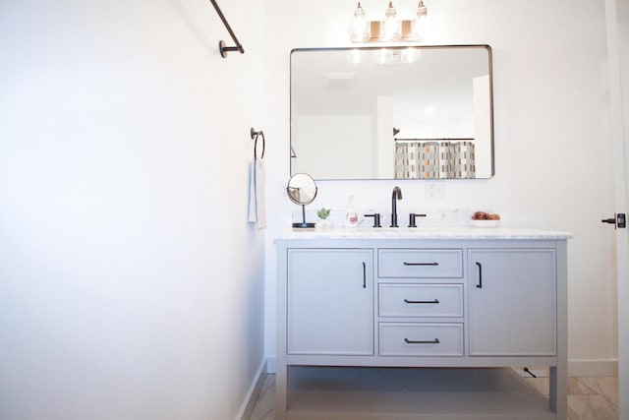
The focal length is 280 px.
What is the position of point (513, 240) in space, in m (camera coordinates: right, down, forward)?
(0.96, 0.15, 1.33)

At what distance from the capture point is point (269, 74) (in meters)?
1.94

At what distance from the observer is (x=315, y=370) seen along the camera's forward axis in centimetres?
175

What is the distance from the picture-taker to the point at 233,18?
4.29 ft

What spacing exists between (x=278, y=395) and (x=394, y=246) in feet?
3.01

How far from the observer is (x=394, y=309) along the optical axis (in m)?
1.33

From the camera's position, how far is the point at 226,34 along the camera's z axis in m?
1.21

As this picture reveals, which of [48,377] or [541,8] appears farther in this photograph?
[541,8]

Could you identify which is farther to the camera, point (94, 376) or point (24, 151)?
point (94, 376)

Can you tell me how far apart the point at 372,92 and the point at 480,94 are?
2.37 ft

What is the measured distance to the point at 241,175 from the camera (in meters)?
1.39

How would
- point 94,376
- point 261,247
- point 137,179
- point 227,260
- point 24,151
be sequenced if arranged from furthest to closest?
point 261,247 > point 227,260 > point 137,179 > point 94,376 > point 24,151

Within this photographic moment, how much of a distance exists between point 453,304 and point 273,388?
3.86ft

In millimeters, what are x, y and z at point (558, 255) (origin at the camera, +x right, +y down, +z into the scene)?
(1173, 217, 1326)

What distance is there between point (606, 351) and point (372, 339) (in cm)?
171

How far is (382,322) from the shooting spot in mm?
1332

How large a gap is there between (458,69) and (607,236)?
4.86 feet

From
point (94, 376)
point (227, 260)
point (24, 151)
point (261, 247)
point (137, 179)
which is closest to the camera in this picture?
point (24, 151)

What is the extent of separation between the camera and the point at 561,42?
1.88 metres

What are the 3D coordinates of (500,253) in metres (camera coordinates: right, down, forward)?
(0.90, 0.21, 1.33)

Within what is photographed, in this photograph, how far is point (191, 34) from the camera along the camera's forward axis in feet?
2.93

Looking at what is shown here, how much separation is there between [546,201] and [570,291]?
0.62 meters
